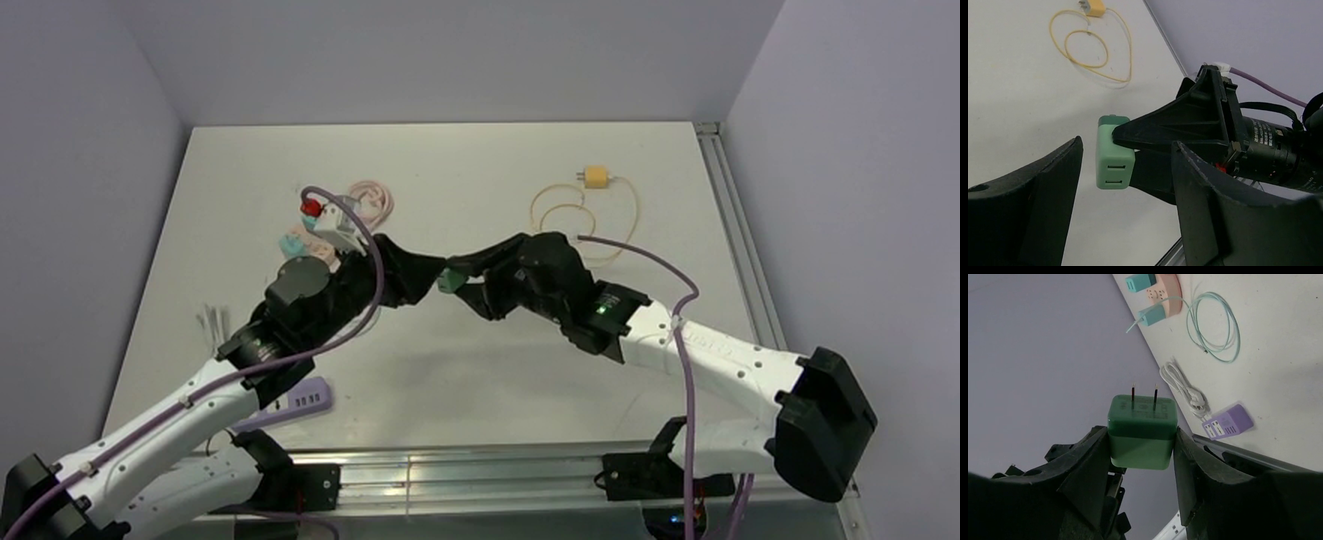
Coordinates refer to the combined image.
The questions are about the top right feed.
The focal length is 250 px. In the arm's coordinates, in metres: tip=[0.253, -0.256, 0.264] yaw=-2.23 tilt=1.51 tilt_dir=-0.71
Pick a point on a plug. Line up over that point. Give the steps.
Plug: at (1115, 161)
Spot straight below the gripper: (1008, 216)
Gap right in the picture ~ 0.012 m
Gap up in the picture ~ 0.003 m
Picture right, in the arm's axes = (cos(yaw), sin(yaw)) = (cos(-2.23), sin(-2.23)) = (-0.612, -0.790)
Picture up, in the arm's axes = (-sin(yaw), cos(yaw)) = (0.790, -0.612)
Move = gap right * picture right + gap up * picture up = 0.012 * (-0.612, -0.790) + 0.003 * (0.790, -0.612) = (-0.005, -0.011) m
Goal = tip + move = (0.253, -0.256) + (-0.005, -0.011) = (0.248, -0.267) m
Length of the move = sqrt((-0.005)**2 + (-0.011)**2) = 0.012 m
Lined up before the move (within 0.02 m)? 0.012 < 0.02, so yes
